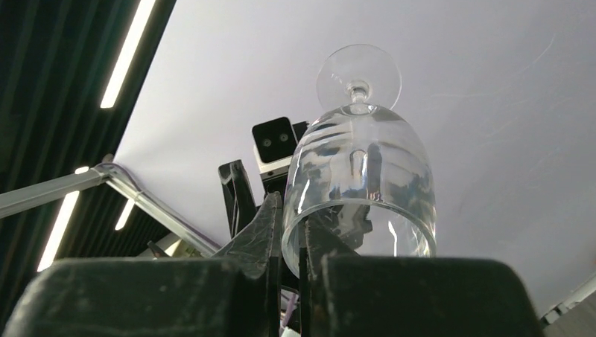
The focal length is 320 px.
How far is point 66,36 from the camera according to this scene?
1.645 m

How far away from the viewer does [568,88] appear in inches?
20.93

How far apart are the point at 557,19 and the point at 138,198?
887mm

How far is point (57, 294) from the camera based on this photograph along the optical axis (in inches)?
1.27

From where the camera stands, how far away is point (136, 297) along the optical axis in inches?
1.26

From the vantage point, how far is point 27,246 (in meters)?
2.435

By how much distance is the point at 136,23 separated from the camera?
1971mm

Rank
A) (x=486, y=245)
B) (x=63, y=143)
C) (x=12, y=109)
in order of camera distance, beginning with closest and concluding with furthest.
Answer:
(x=486, y=245) < (x=12, y=109) < (x=63, y=143)

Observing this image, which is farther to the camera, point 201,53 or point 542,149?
point 201,53

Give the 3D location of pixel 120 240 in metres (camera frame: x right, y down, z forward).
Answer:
(-1.994, 0.810, 3.587)

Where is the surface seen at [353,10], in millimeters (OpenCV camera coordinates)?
(99, -282, 571)

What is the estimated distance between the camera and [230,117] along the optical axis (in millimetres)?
676

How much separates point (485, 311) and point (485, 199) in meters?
0.671

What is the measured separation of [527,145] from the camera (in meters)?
0.568

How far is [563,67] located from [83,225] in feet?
11.059

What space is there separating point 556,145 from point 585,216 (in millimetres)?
145

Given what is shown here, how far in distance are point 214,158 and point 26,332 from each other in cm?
69.9

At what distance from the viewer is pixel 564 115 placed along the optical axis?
1.782 feet

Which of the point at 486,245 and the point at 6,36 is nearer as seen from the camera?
the point at 486,245

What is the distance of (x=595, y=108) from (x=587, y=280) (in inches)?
12.35

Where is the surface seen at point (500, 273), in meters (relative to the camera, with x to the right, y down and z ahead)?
(0.022, 0.011, 0.035)

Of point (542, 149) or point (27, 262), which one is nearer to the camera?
point (542, 149)

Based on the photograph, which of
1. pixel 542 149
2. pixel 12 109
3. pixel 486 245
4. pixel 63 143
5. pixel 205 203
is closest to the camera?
pixel 542 149
